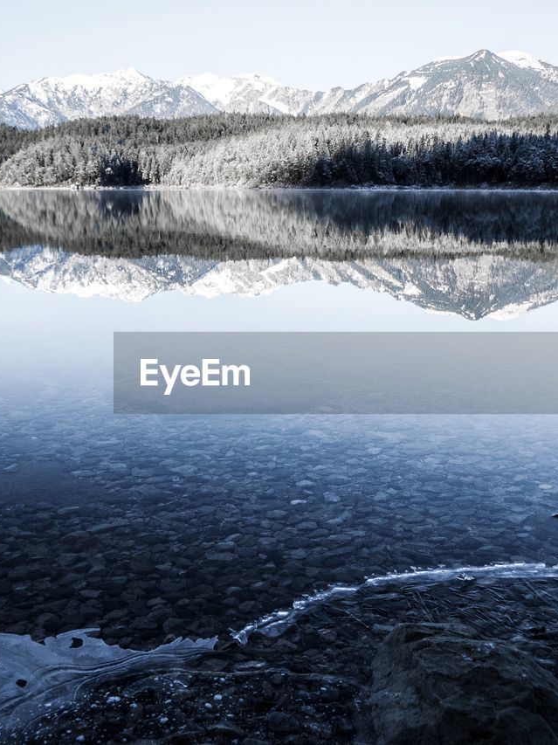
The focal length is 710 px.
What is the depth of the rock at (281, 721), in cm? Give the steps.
Edge pixels: (266, 719), (299, 728)
True span ≈ 29.8 cm
Span in pixels = √((299 − 266)² + (728 − 719)²) = 34 px
Distance = focal length × true span ÷ span in pixels = 710 × 29.8 ÷ 34 = 622.3 cm
